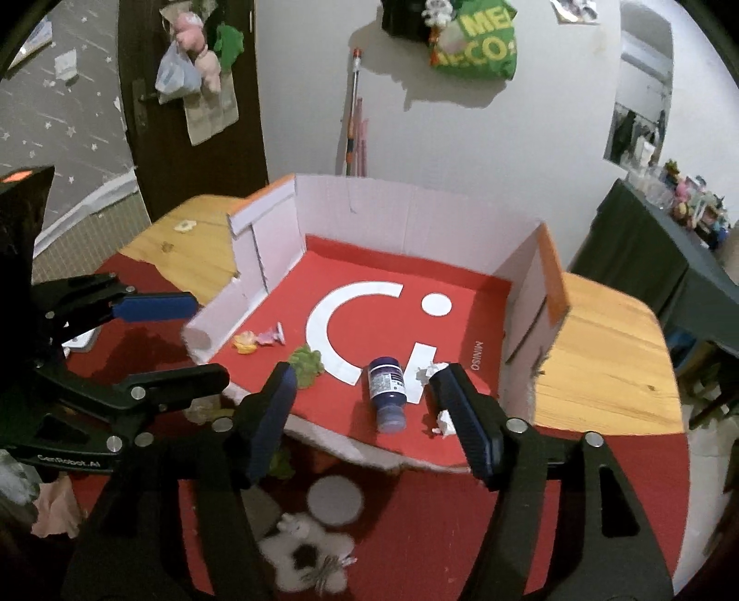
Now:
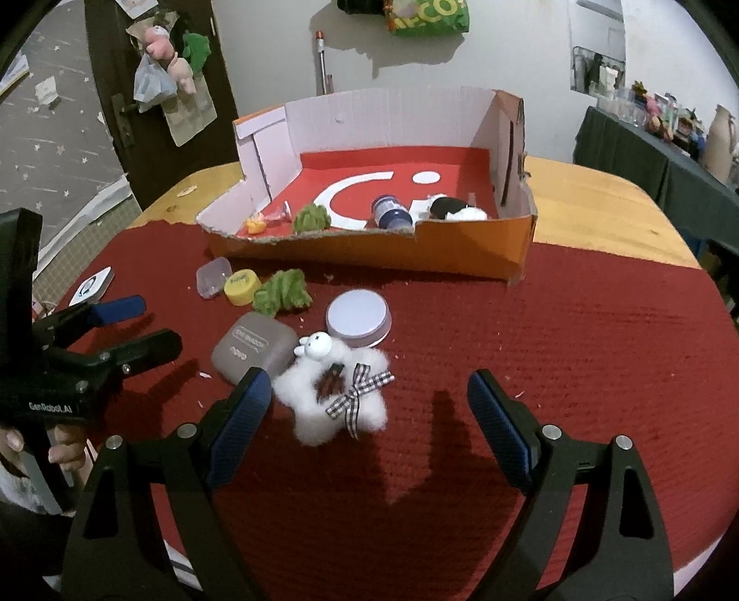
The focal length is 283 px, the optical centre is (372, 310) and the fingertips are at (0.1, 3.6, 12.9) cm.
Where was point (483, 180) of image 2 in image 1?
[496, 317]
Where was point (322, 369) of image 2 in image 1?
[299, 545]
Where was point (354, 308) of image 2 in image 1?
[334, 498]
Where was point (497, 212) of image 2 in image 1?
[499, 376]
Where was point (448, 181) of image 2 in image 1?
[459, 315]
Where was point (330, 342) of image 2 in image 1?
[308, 525]
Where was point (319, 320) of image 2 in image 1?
[300, 500]
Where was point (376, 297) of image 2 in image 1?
[355, 491]
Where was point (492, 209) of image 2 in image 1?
[495, 369]
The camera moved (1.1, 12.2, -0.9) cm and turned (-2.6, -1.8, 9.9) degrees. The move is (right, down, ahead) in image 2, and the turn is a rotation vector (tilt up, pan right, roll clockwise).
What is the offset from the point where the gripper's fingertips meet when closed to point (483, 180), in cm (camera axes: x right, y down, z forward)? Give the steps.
Same point in image 1: (496, 317)
Lens distortion: too large to triangulate
Estimated depth ~ 28.1 cm
Right of the camera ~ 12.6 cm
Down from the camera ~ -14.8 cm
Offset = (right, down, depth) - fingertips = (12.6, -14.8, 28.1) - (0.1, 3.6, 12.9) = (12.5, -18.4, 15.2) cm
Between the fingers? no
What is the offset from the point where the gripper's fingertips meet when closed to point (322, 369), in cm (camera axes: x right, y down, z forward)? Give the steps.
Same point in image 1: (299, 545)
Lens distortion: too large to triangulate
Estimated depth ~ 14.9 cm
Right of the camera = (x - centre x) * depth / focal length = (322 - 372) * 14.9 / 283 = -2.6 cm
Down from the camera = (y - centre y) * depth / focal length = (369 - 310) * 14.9 / 283 = 3.1 cm
Offset = (right, down, depth) - fingertips = (-2.6, 3.1, 14.9) - (0.1, 3.6, 12.9) = (-2.7, -0.5, 2.0) cm
Between the fingers? no
